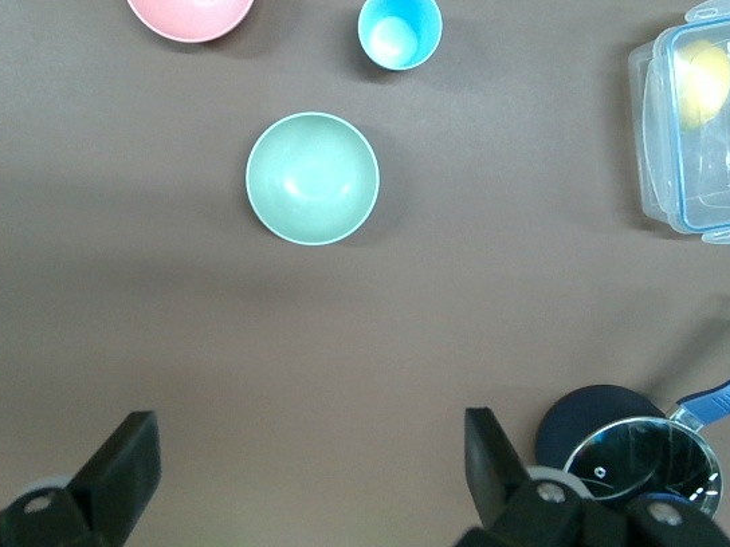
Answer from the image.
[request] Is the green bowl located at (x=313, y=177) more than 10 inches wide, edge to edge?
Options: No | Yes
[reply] No
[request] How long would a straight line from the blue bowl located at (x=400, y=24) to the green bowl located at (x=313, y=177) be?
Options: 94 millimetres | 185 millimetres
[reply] 185 millimetres
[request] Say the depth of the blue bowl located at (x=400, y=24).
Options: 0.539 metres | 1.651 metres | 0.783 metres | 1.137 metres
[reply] 0.539 metres
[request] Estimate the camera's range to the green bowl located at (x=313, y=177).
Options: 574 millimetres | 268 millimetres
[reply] 574 millimetres
